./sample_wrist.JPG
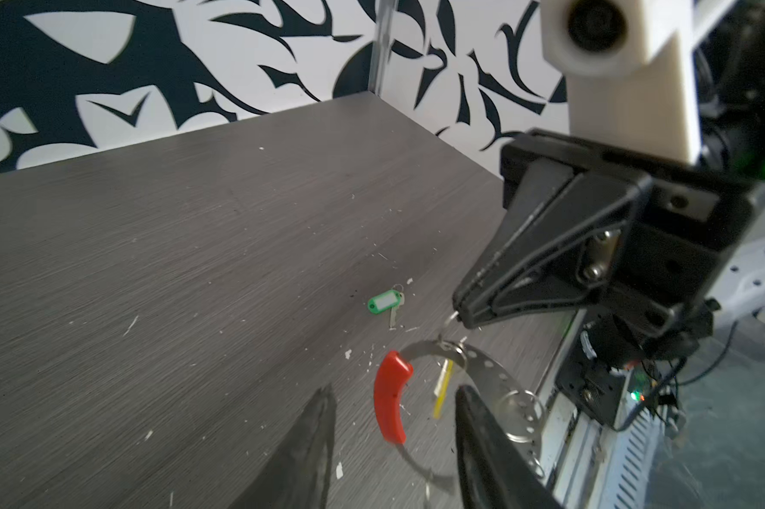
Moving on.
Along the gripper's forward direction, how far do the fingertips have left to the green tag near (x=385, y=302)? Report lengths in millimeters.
258 millimeters

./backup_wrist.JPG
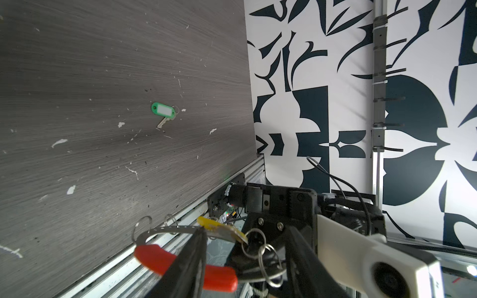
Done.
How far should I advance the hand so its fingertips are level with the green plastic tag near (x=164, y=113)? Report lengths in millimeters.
270 millimeters

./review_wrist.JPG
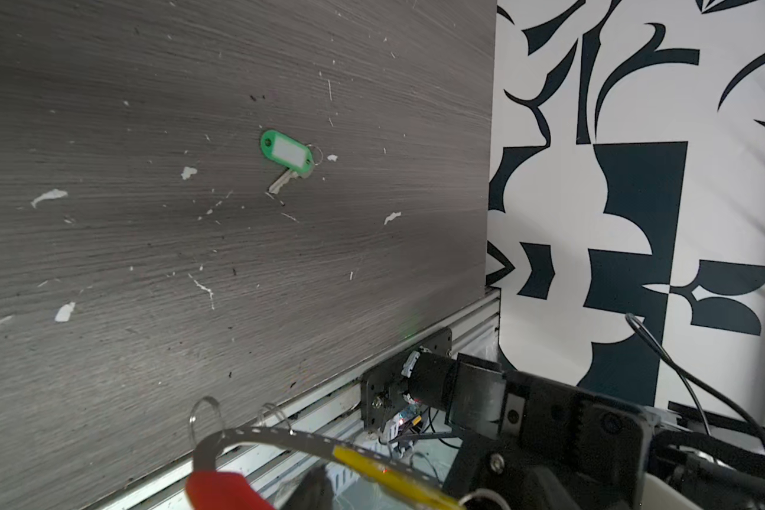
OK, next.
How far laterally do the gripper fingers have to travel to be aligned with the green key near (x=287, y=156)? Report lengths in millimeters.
Left 112 millimeters

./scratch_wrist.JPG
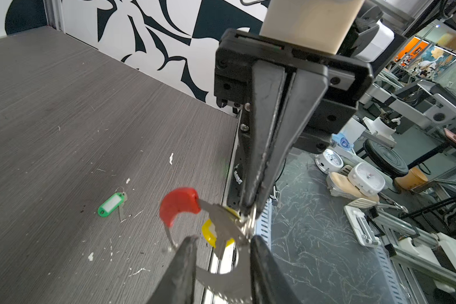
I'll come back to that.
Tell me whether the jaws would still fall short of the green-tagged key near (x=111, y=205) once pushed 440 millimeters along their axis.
Nope

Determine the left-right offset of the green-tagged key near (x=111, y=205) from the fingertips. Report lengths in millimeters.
Left 202 millimeters

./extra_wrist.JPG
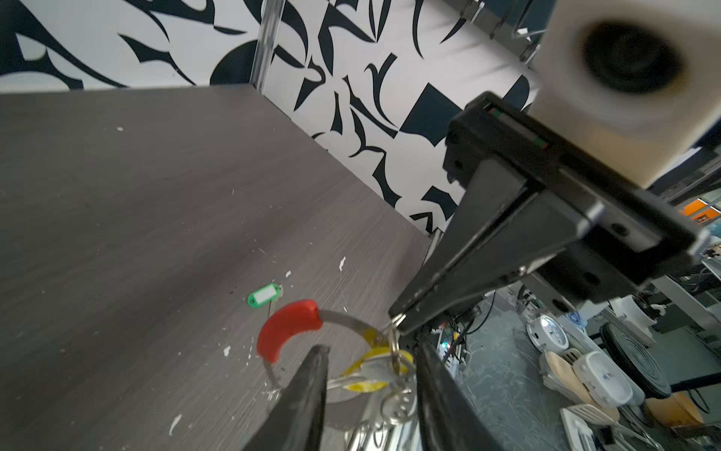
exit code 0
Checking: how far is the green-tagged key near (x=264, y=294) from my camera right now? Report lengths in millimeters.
385 millimeters

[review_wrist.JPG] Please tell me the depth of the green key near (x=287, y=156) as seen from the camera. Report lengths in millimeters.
334 millimeters

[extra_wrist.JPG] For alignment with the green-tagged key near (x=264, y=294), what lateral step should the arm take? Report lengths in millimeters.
Left 158 millimeters

